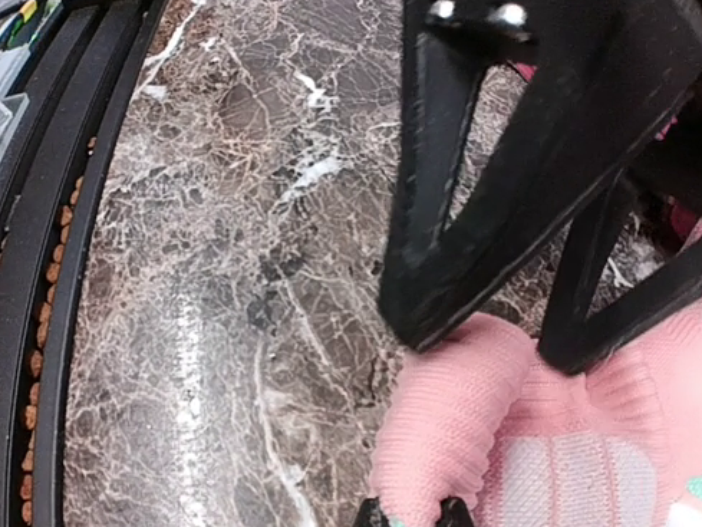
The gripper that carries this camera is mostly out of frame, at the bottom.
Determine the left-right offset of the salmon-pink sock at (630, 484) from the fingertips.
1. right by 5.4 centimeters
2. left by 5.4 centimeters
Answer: 1
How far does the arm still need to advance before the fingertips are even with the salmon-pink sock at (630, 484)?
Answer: 1.1 centimeters.
